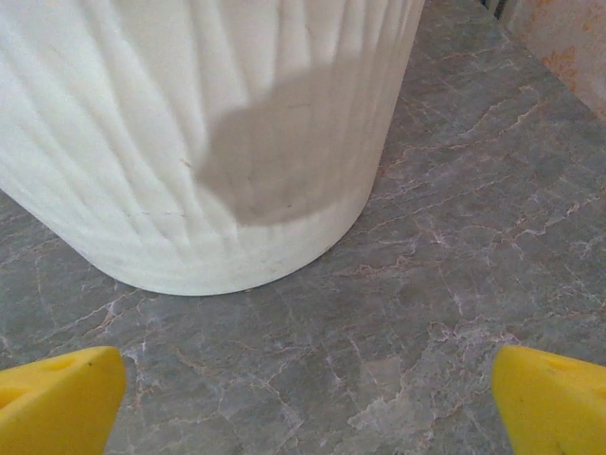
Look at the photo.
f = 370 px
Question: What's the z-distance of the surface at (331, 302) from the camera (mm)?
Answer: 200mm

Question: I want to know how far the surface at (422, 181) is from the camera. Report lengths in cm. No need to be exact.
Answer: 25cm

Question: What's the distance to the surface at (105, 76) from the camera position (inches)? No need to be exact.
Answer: 4in

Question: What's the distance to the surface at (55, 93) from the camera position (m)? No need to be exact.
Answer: 0.09m

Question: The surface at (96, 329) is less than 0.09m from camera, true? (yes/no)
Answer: no

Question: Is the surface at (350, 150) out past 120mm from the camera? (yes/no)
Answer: yes

